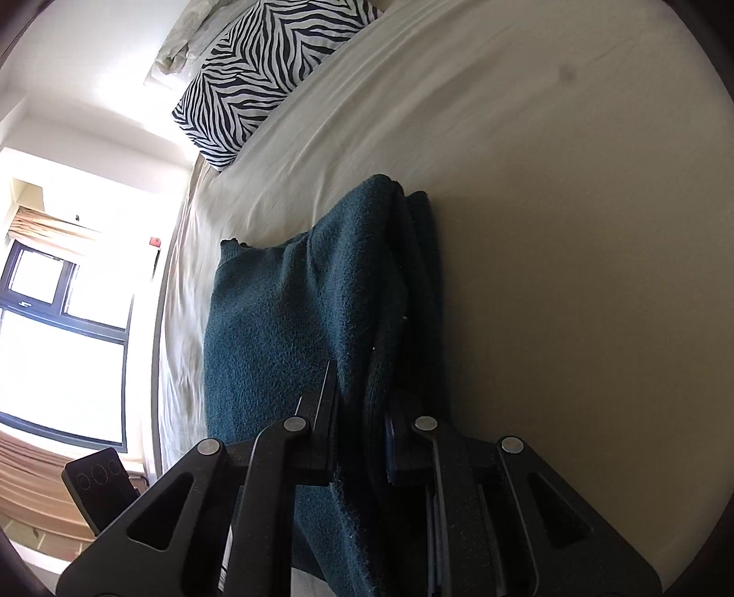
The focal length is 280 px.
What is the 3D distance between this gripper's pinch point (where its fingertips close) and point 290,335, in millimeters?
58

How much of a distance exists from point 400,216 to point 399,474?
121 mm

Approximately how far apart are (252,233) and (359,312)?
27.9cm

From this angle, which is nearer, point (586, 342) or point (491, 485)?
point (491, 485)

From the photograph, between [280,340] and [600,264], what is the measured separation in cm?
17.3

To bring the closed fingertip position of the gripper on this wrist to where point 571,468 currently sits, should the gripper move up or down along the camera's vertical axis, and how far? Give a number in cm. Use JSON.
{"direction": "down", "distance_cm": 3.3}

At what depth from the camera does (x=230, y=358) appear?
19.3cm

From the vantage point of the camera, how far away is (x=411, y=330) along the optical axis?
0.127m

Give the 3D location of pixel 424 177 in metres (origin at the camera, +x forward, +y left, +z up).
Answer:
(0.164, -0.039, 0.075)

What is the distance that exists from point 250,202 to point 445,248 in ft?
1.102

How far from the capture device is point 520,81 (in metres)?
0.122

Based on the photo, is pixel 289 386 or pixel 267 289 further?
pixel 267 289

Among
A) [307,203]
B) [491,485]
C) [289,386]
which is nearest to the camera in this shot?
[491,485]

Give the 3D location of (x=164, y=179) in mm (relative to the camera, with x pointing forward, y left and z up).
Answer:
(1601, 1469, 880)

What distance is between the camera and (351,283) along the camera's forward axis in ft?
0.409

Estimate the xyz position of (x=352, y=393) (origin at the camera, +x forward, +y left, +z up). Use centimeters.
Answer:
(10.2, 0.3, -3.5)

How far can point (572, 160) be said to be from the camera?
0.100m

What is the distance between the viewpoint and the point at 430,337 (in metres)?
0.124

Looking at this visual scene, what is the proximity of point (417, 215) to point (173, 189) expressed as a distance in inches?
87.18

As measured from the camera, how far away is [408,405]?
0.294 feet

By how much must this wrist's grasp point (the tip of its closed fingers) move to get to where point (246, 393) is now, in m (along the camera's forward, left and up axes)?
(0.044, 0.079, -0.028)

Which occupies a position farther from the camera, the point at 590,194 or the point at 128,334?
the point at 128,334

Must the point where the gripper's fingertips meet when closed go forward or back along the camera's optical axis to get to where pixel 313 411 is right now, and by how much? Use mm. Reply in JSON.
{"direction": "back", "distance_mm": 42}

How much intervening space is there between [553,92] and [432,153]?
0.094 meters

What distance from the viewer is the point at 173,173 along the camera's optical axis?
1.668m

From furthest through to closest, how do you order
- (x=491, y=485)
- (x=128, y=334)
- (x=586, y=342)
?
1. (x=128, y=334)
2. (x=586, y=342)
3. (x=491, y=485)

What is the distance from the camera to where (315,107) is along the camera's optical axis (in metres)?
0.322
